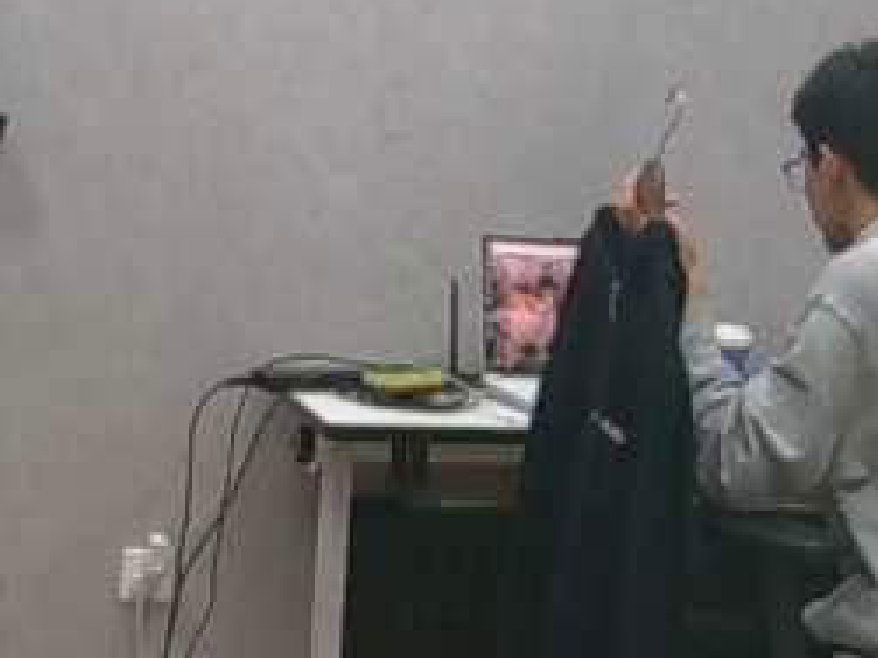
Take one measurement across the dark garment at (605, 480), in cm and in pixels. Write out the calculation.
Physical span ≈ 20.2 cm
Edge pixels: (522, 479), (693, 482)
Apparent span = √((693 - 522)² + (482 - 479)²) = 171 px
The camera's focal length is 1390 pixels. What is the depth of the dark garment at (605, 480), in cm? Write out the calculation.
Distance = focal length × physical span / apparent span = 1390 × 20.2 / 171 = 164.2 cm
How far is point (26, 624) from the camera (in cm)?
228.5
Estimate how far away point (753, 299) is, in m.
2.614
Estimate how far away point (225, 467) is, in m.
2.334
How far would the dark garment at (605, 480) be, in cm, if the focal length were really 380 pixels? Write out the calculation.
Distance = focal length × physical span / apparent span = 380 × 20.2 / 171 = 44.9 cm
